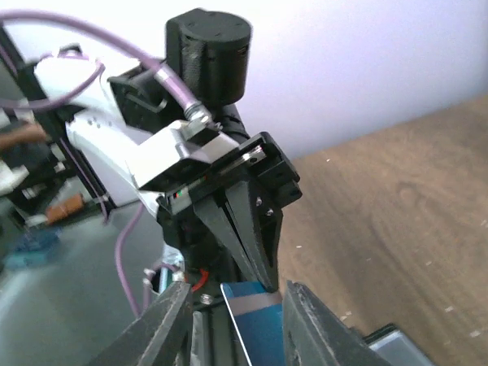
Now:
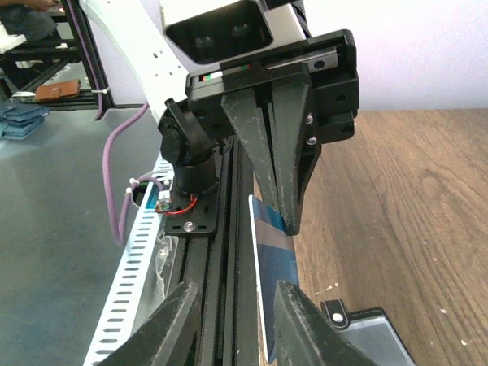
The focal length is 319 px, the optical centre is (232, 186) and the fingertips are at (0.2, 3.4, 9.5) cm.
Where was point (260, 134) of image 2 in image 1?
[226, 226]
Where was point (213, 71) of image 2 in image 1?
[182, 188]
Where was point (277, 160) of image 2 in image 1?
[244, 241]
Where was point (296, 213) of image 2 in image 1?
[270, 275]
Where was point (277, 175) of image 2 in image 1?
[247, 252]
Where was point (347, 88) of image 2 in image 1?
[281, 167]
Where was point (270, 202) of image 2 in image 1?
[249, 273]
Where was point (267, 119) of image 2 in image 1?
[227, 214]
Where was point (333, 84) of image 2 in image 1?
[268, 169]
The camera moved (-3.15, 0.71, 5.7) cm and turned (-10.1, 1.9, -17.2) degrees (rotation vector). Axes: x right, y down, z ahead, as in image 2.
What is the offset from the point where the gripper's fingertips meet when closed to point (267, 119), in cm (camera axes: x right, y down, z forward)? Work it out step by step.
Same point in image 1: (227, 214)
Lens distortion: small
Without the rotation = (227, 214) rotated by (10.1, -1.9, 17.2) degrees = (217, 154)
Shift in x = 217 - 267 = -50 px
Pixels from centre = 217 - 232 = -15 px
Depth = (focal length × move right - pixels from centre × move ahead) / shift = (319 × (-3.15) - (-15) × 5.7) / (-50) = (-1004.85 - (-85.5)) / (-50) = -919.35 / (-50) = 18.4 cm
Right of the camera = (x - centre x) × depth / focal length = (267 - 232) × 18.4 / 319 = 2.0 cm
Down from the camera = (y - centre y) × depth / focal length = (119 - 186) × 18.4 / 319 = -3.9 cm
From the fingertips = (right, down, depth) - fingertips = (2.0, -3.9, 18.4) - (0.2, 3.4, 9.5) = (1.8, -7.3, 8.9) cm
Between the fingers? no
